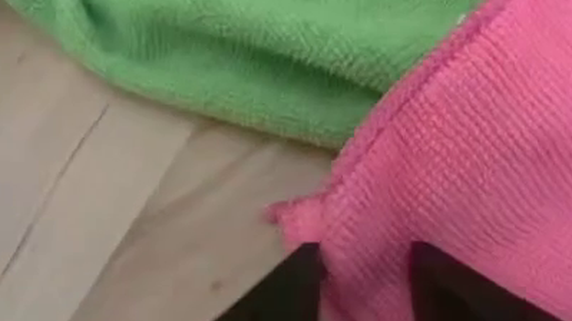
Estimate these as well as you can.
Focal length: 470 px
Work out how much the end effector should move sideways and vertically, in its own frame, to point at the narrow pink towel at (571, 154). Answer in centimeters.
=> 4.4 right / 2.4 up
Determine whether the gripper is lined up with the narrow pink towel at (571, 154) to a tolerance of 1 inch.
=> No.
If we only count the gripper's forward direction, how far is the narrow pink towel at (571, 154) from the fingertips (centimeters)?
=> 0.5
